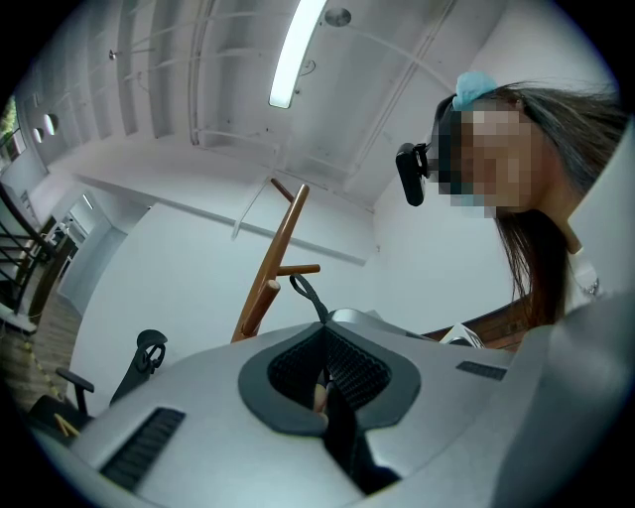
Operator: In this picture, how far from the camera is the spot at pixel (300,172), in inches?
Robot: 68.7 in
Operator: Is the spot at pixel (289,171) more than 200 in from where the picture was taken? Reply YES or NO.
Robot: NO
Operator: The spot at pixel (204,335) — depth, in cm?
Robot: 68.3 cm
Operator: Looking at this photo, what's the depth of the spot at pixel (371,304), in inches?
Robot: 45.7 in
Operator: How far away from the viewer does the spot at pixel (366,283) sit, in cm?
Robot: 125.1 cm
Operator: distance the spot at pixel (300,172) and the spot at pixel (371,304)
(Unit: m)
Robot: 1.693 m
